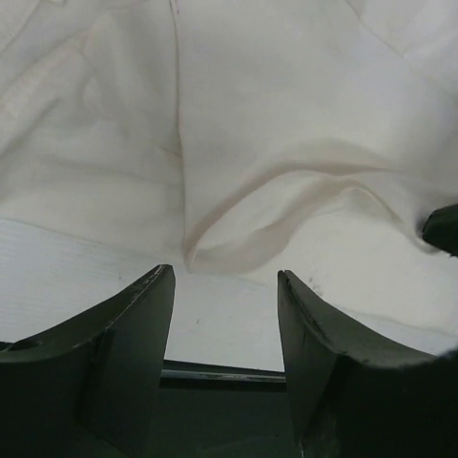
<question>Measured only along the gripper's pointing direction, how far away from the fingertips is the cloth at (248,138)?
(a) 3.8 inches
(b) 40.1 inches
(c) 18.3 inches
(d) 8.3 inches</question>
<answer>a</answer>
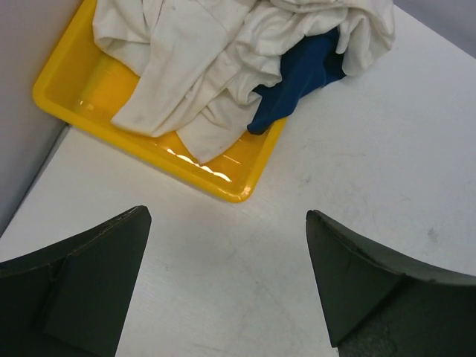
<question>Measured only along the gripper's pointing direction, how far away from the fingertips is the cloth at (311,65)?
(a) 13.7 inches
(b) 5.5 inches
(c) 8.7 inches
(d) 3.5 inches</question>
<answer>c</answer>
